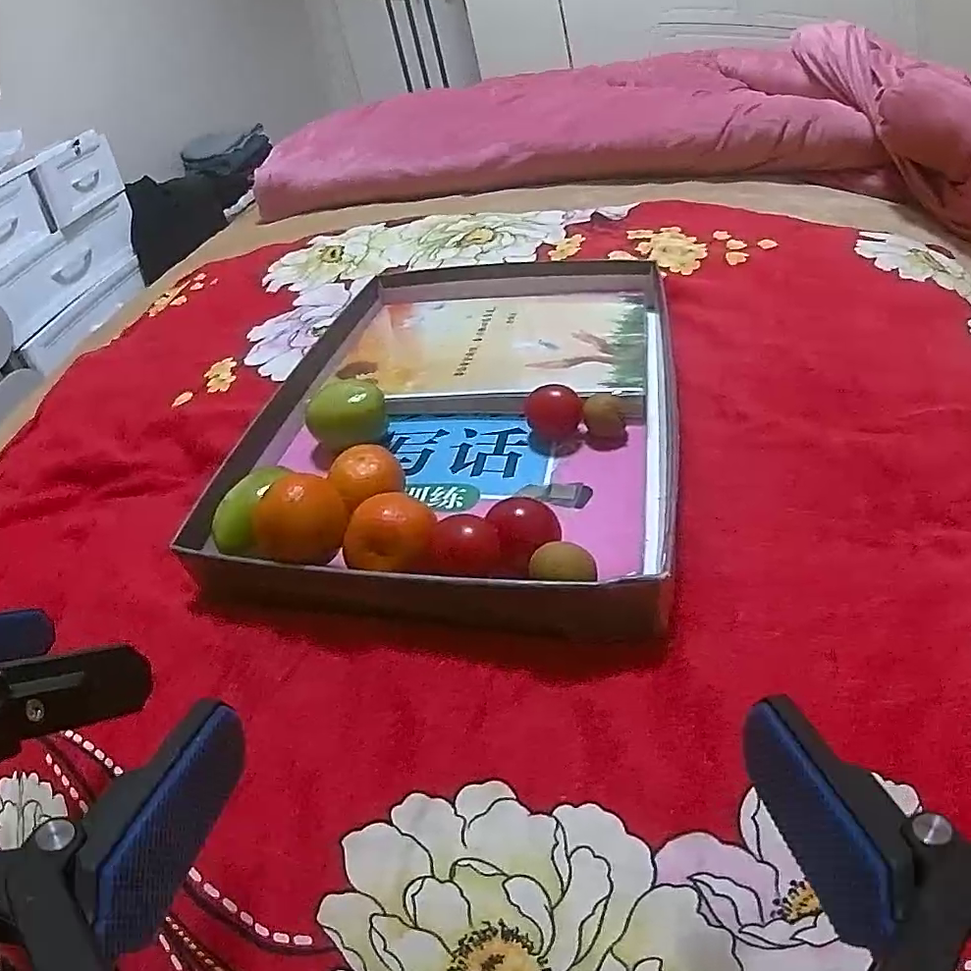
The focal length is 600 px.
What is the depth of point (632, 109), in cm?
65.6
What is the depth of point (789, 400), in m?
0.304
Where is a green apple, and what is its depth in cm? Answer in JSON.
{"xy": [234, 517], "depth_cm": 26.0}
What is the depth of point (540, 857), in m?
0.174
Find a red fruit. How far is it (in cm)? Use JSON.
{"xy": [522, 521], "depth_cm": 23.7}
